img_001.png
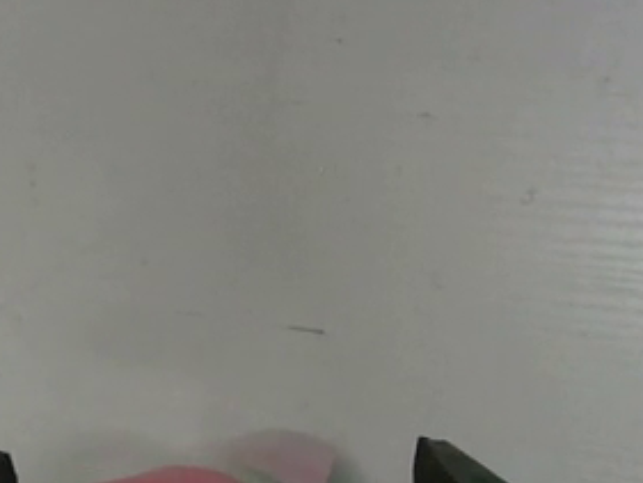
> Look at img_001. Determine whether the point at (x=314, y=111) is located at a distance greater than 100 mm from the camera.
yes
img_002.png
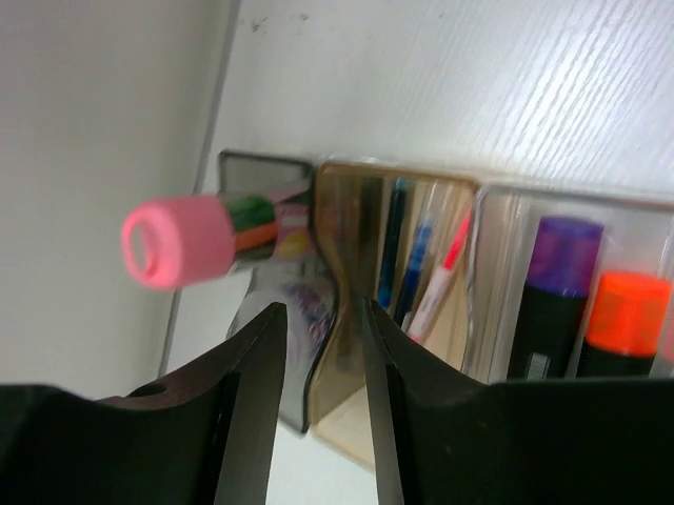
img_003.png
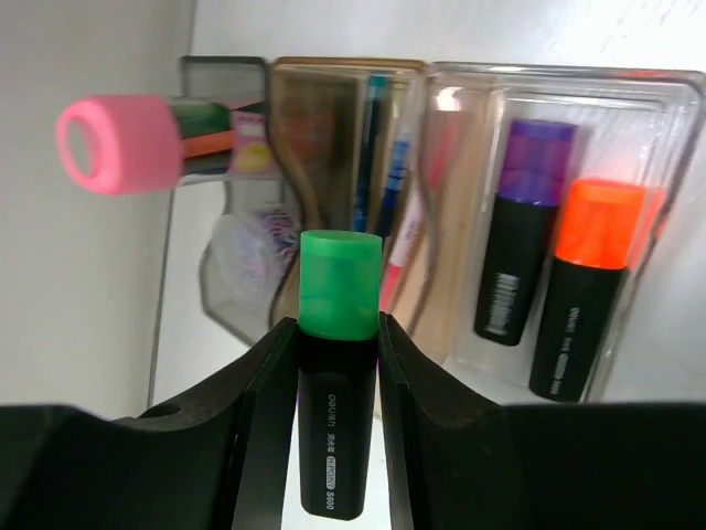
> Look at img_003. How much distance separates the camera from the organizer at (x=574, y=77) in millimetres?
176 mm
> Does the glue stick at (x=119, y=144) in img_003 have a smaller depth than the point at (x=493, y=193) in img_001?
yes
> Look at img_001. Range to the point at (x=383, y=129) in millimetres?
253 mm
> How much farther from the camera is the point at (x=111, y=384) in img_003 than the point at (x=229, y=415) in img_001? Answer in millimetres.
294 mm
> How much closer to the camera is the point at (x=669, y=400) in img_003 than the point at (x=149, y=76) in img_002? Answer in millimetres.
111 mm
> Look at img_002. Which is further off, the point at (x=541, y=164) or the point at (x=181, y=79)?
the point at (x=181, y=79)
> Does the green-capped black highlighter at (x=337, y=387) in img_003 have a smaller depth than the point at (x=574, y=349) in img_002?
yes
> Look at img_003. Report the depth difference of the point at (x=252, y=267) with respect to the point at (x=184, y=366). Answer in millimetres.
-246 mm
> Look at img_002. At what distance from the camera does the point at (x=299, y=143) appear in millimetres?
293 mm
